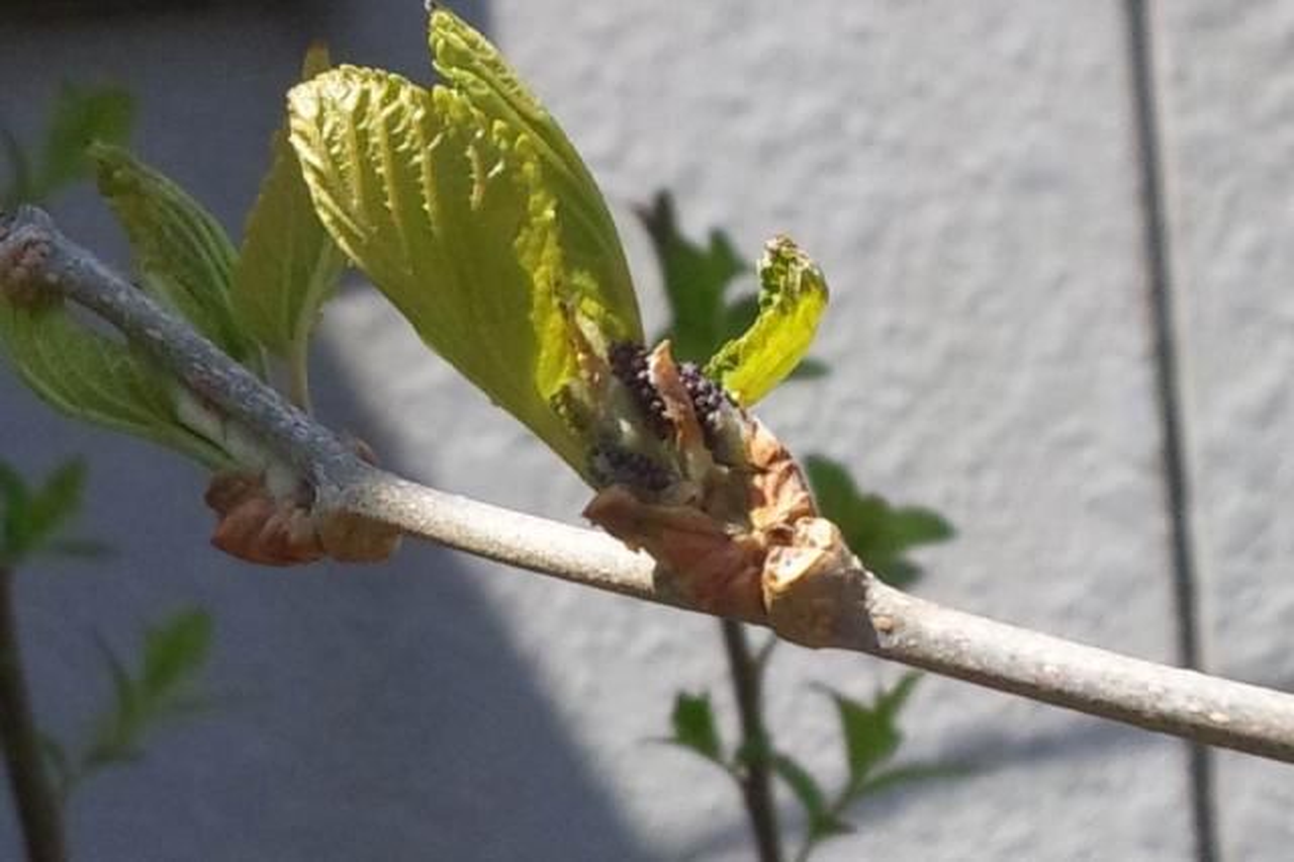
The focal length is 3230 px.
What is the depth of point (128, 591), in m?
0.511
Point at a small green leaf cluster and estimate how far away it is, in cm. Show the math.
Pixel: (140, 699)
Opposite edges: (59, 794), (211, 620)
Size in pixels = √((211 - 59)² + (794 - 620)²) = 231 px
Actual size ≈ 2.8 cm
Depth = focal length · actual size / size in pixels = 3230 · 2.8 / 231 = 39.2 cm
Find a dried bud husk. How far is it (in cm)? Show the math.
Pixel: (292, 523)
Opposite edges: (207, 504), (399, 543)
Size in pixels = √((399 - 207)² + (543 - 504)²) = 196 px
Actual size ≈ 1.2 cm
Depth = focal length · actual size / size in pixels = 3230 · 1.2 / 196 = 19.8 cm
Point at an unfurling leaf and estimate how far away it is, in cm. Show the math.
Pixel: (472, 225)
Opposite edges: (350, 67), (589, 452)
Size in pixels = √((589 - 350)² + (452 - 67)²) = 453 px
Actual size ≈ 2.7 cm
Depth = focal length · actual size / size in pixels = 3230 · 2.7 / 453 = 19.3 cm
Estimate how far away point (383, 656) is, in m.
0.532
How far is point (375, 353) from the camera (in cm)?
52.0
